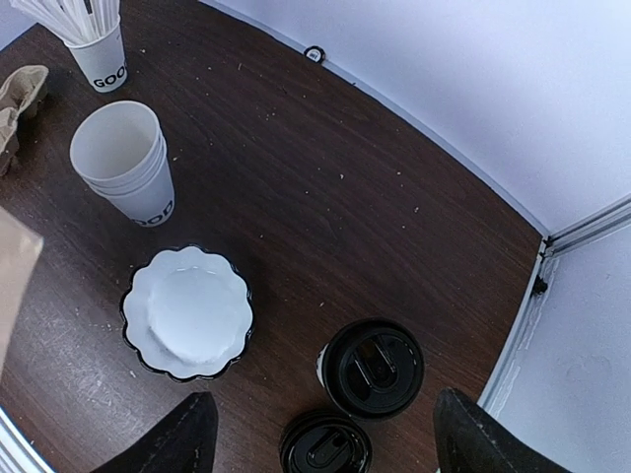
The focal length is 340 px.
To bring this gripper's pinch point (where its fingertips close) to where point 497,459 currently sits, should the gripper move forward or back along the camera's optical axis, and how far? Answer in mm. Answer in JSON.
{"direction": "back", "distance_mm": 36}

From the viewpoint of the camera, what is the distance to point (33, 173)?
0.356 metres

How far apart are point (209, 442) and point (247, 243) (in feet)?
1.020

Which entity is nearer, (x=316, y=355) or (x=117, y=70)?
(x=316, y=355)

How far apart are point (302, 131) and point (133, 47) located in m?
0.356

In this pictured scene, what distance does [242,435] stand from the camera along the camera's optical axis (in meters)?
0.312

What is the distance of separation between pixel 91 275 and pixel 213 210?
0.175m

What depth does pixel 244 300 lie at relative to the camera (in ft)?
1.095

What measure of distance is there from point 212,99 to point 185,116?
0.049 meters

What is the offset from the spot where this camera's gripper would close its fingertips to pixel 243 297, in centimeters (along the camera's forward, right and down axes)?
(24.1, -8.1, 1.0)

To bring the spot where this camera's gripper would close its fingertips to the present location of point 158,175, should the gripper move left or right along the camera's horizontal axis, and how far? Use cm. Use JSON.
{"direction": "left", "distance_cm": 15.4}

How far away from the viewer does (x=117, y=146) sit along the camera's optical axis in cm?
29.1

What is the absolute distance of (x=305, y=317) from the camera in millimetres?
372

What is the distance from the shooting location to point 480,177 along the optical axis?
0.507m

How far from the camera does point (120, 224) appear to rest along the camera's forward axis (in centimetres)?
36.4

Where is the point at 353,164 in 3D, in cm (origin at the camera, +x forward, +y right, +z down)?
(45.6, 4.6, -9.7)

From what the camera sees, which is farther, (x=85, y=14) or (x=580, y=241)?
(x=580, y=241)

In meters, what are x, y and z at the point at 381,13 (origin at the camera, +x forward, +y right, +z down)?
(0.414, 0.089, -0.325)

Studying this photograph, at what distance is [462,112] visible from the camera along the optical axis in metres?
0.468

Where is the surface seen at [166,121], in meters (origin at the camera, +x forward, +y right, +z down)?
(0.425, -0.220, -0.160)

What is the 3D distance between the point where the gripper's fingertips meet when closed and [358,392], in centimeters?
16.5

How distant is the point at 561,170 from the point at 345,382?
44.5cm

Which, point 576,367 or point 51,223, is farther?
point 51,223

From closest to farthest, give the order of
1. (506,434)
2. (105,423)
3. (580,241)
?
(506,434) → (105,423) → (580,241)

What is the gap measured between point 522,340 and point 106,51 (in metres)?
0.746

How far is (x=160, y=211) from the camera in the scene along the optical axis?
343 millimetres

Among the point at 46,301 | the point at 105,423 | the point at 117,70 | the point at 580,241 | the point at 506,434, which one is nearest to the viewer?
the point at 506,434
